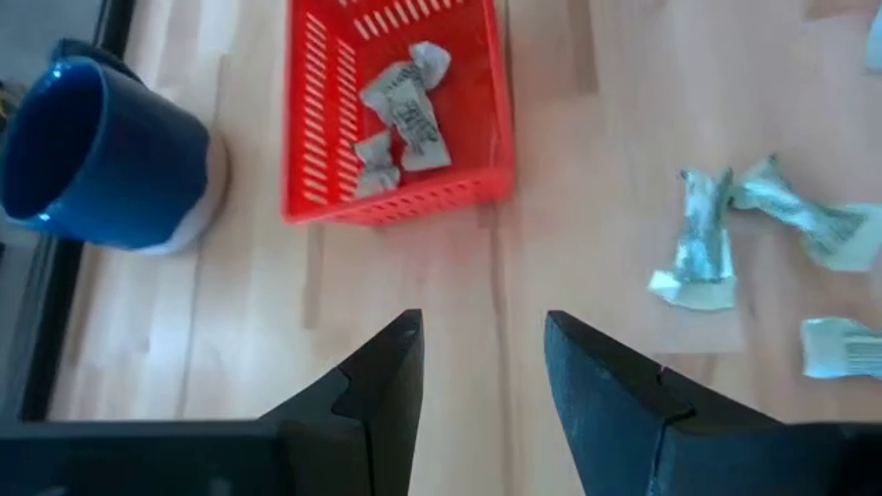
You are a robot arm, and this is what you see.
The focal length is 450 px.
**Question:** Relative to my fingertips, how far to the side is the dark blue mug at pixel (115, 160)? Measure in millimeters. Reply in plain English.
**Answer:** The horizontal offset in the image from the tool tip to the dark blue mug at pixel (115, 160) is 190 mm to the left.

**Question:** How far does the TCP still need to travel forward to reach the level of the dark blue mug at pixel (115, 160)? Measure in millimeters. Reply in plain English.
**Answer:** Along the tool axis, the dark blue mug at pixel (115, 160) sits beyond the tool tip by 145 mm.

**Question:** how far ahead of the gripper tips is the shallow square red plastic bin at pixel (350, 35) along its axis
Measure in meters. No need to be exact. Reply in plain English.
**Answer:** The gripper's remaining advance to be level with the shallow square red plastic bin at pixel (350, 35) is 0.21 m.

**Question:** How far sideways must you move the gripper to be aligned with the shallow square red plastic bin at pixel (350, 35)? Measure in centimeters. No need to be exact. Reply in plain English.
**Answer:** To line the gripper up with the shallow square red plastic bin at pixel (350, 35), it needs to move 7 cm to the left.

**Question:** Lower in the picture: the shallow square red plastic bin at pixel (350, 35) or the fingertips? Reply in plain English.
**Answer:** The fingertips are lower in the picture.

